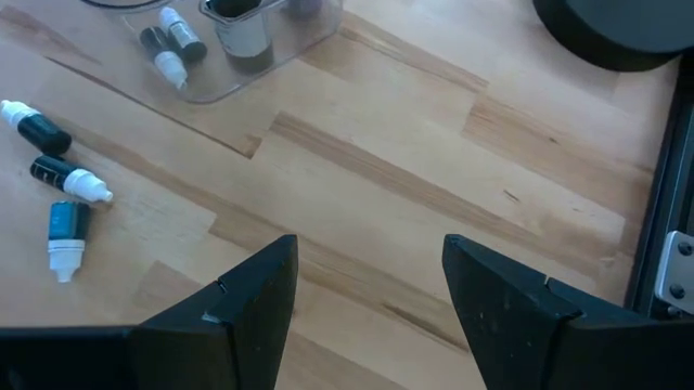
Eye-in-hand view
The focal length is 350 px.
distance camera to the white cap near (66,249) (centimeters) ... 20.9
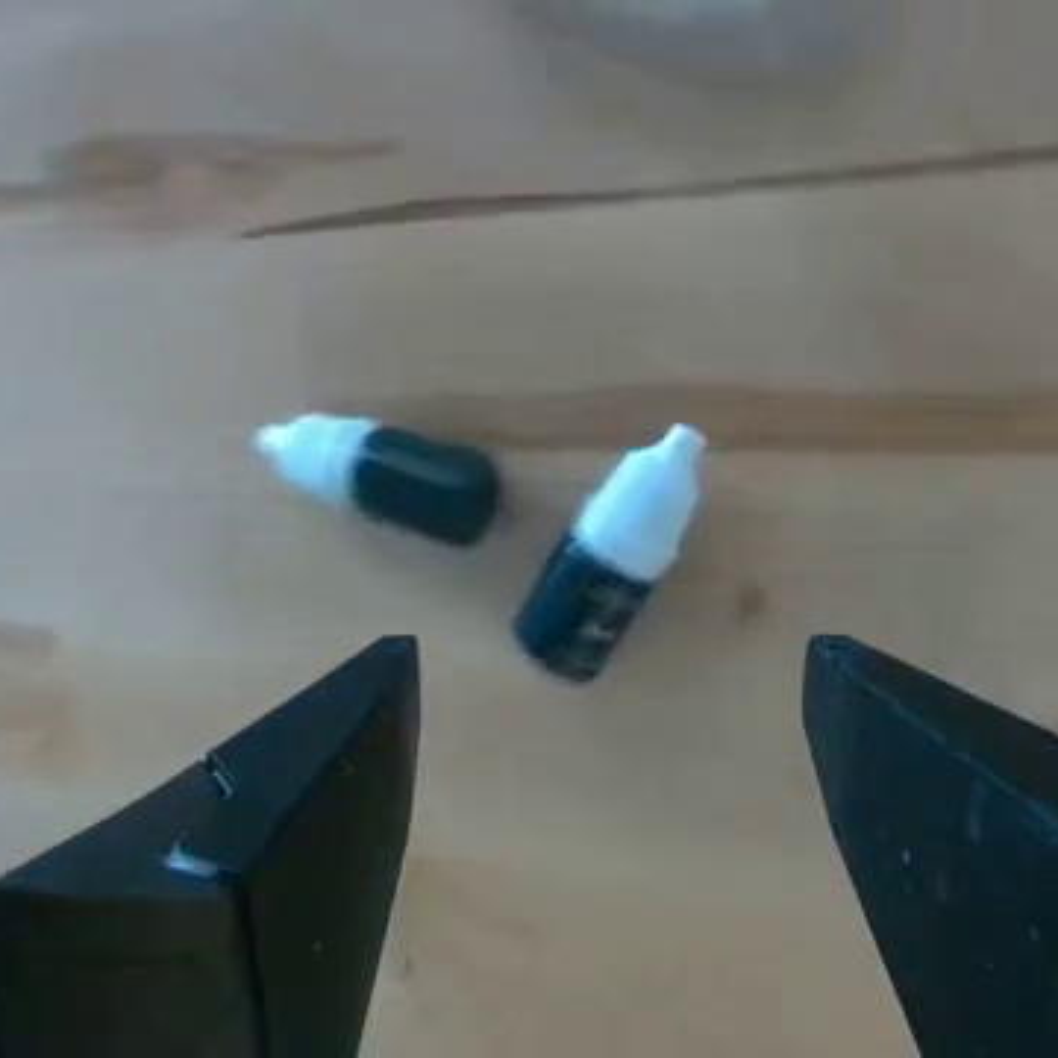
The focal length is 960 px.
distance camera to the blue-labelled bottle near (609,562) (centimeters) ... 16.3
